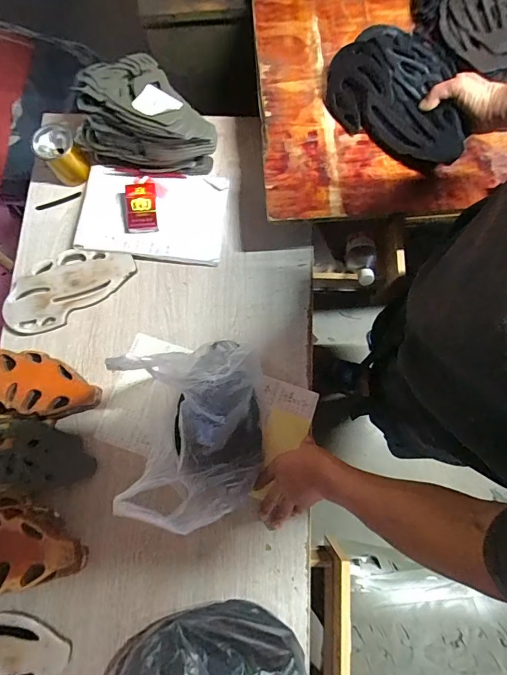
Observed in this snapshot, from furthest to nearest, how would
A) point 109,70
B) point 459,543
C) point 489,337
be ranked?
point 109,70 → point 459,543 → point 489,337

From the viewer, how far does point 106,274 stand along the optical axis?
2.501 feet

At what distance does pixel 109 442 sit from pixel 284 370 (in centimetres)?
33.3

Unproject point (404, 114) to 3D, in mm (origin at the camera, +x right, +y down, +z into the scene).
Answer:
(235, -347, 635)

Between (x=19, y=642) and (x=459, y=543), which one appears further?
(x=19, y=642)

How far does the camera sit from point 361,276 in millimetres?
845

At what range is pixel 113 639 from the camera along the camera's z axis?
63.7cm

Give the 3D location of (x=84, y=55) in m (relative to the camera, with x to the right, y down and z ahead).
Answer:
(-0.653, -1.092, 1.576)

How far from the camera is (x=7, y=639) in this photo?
0.63m

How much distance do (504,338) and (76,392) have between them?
0.62 m

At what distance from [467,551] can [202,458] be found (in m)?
0.33

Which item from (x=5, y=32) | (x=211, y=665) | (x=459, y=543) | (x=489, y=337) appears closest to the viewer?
(x=489, y=337)

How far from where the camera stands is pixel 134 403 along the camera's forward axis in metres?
0.72

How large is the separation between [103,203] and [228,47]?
425 millimetres

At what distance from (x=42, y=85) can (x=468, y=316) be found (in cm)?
163.5

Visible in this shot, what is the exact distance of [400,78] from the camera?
632 millimetres

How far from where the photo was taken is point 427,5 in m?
0.69

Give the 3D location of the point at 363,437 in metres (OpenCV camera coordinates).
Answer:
(0.377, 0.343, 1.397)

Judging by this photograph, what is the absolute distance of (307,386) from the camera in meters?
0.73

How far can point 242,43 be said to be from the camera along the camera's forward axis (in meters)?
0.85

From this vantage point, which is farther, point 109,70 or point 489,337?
point 109,70

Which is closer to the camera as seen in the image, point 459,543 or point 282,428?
point 459,543

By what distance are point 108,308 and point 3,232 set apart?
1023 millimetres
